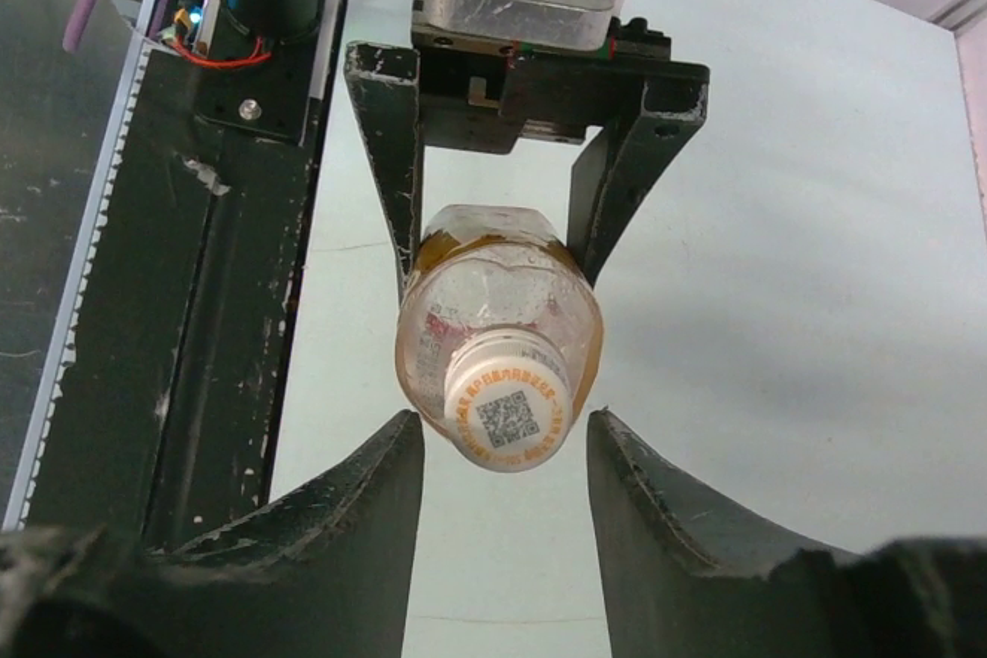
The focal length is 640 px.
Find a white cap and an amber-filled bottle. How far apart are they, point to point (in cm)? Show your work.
White cap: at (507, 391), depth ≈ 14.5 cm
Amber-filled bottle: at (498, 334), depth ≈ 14.8 cm
Offset across the image ≈ 1.3 cm
Depth offset = 14.8 − 14.5 = 0.3 cm
Straight-line distance = √(offset across the image² + depth offset²) = √(1.3² + 0.3²) = 1.3 cm
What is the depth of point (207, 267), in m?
0.416
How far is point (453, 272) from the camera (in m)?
0.175
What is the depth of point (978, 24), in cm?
77.2
